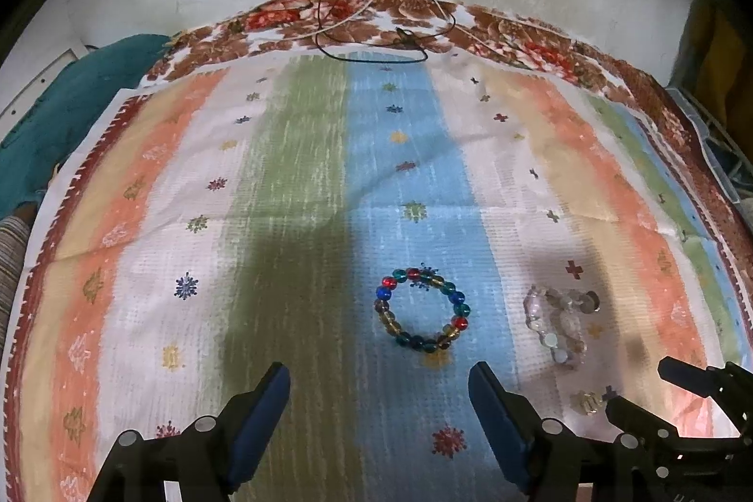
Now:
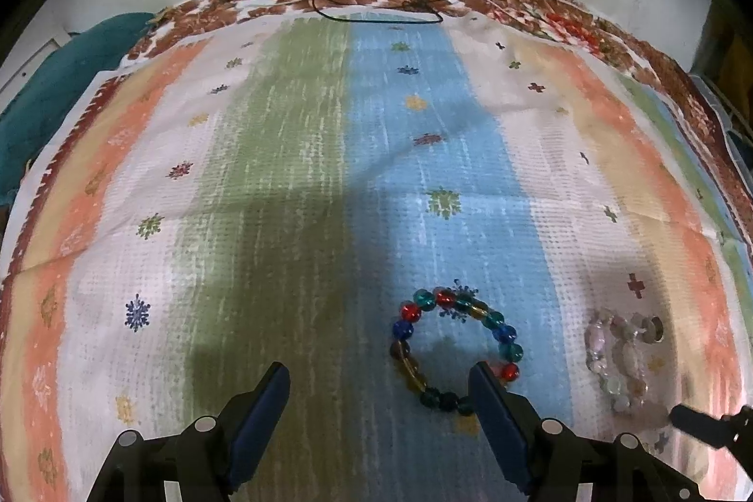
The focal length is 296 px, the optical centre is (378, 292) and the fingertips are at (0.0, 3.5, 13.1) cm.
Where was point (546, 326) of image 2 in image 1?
[489, 294]
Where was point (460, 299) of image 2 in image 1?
[424, 274]
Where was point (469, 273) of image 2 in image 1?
[431, 259]
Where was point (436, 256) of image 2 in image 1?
[408, 247]
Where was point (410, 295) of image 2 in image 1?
[389, 273]
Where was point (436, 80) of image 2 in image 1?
[416, 117]
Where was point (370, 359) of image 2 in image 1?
[362, 314]
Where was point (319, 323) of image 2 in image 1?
[327, 290]
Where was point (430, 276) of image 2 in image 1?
[403, 261]
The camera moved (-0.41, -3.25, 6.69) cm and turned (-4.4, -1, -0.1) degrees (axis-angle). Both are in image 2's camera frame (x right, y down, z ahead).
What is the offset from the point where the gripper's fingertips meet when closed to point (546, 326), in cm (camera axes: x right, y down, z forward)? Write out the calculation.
Match in image 1: (489, 294)
Lens distortion: too large to triangulate
Depth by eye ≈ 14.1 cm
Right of the camera ≈ 9.1 cm
Down from the camera ≈ 1.9 cm
From the fingertips = (right, down, depth) − fingertips = (9.1, 1.9, 14.1) − (0.0, 3.5, 13.1) = (9.1, -1.6, 1.0) cm
Between the fingers? no
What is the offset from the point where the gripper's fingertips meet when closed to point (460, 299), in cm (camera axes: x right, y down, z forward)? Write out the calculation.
Match in image 1: (424, 274)
Lens distortion: small
Corrected for the turn = (424, 274) rotated by (4.4, 1, 0.1) degrees = (430, 251)
Disparity in y = 251 − 299 = -48 px
Pixels from centre = 251 − 292 = -41 px
Depth = (focal length × move down − pixels from centre × move ahead) / disparity = (296 × (-3.25) − (-41) × 6.69) / (-48) = (-962 − (-274.29)) / (-48) = -687.71 / (-48) = 14.3 cm
Right of the camera = (x − centre x) × depth / focal length = (460 − 378) × 14.3 / 296 = 4.0 cm
Down from the camera = (y − centre y) × depth / focal length = (299 − 292) × 14.3 / 296 = 0.3 cm
From the fingertips = (right, down, depth) − fingertips = (4.0, 0.3, 14.3) − (0.0, 3.5, 13.1) = (4.0, -3.2, 1.2) cm
Between the fingers? no
